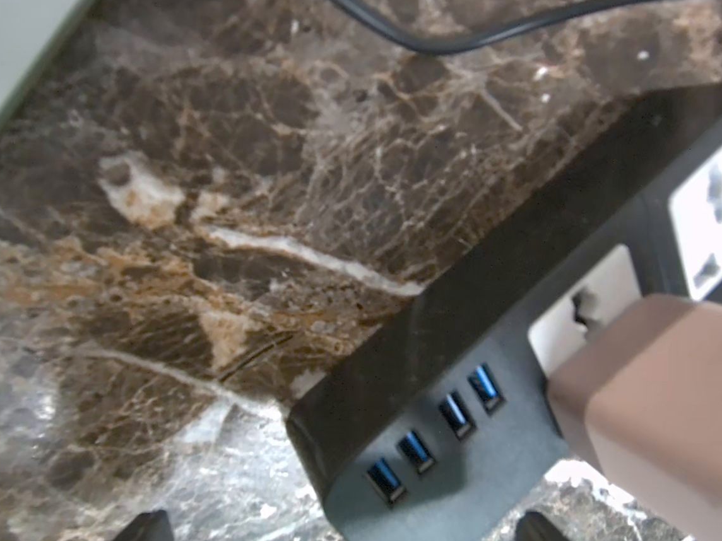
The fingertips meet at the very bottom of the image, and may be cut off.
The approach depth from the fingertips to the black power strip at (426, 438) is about 1.0 cm.
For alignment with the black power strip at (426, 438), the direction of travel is right.
